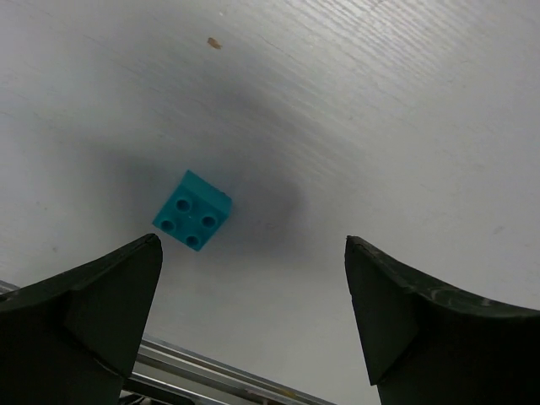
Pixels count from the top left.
the cyan lego seen at <197, 208> horizontal side vs hand: left
the cyan lego seen at <197, 208> distance to camera: 6.9 inches
